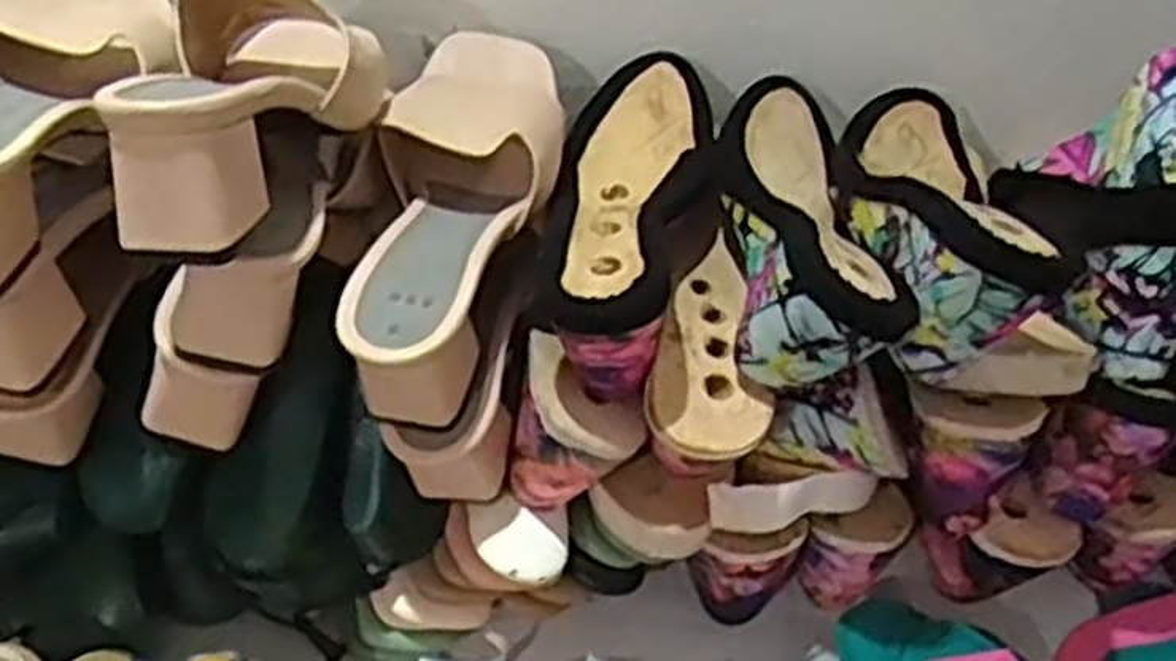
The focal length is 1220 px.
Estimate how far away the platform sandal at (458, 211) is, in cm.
61.9
